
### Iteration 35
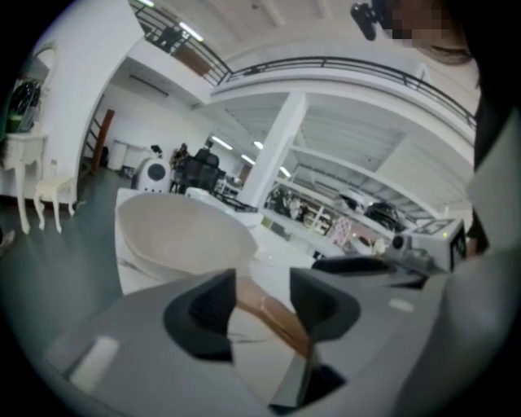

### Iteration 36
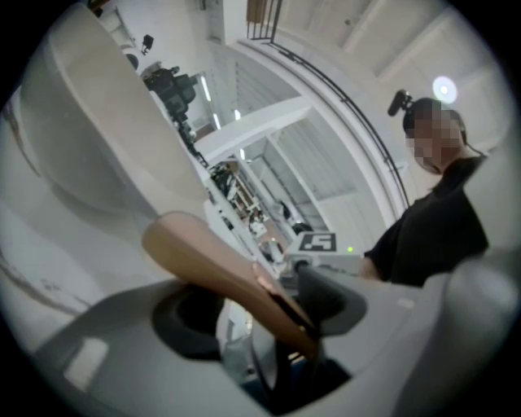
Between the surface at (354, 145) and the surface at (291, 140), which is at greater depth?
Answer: surface at (291, 140)
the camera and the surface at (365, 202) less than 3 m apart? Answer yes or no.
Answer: yes
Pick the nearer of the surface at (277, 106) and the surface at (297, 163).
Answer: surface at (277, 106)
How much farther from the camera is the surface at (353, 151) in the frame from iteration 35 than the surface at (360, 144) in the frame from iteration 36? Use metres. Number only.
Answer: 0.83
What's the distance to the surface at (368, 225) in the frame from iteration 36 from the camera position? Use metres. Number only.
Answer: 1.90
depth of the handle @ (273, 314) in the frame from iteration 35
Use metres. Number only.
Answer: 0.10
